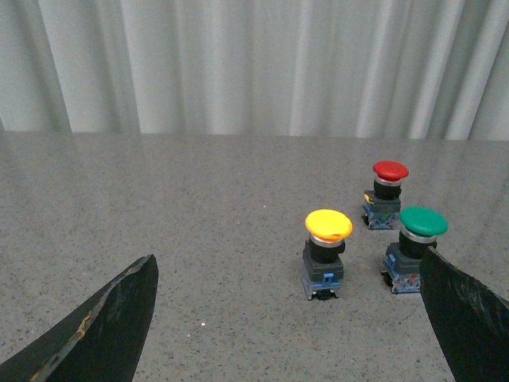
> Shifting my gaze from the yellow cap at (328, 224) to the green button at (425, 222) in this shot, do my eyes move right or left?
right
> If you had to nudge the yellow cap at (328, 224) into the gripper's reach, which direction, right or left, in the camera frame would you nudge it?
left
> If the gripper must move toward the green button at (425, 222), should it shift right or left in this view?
right
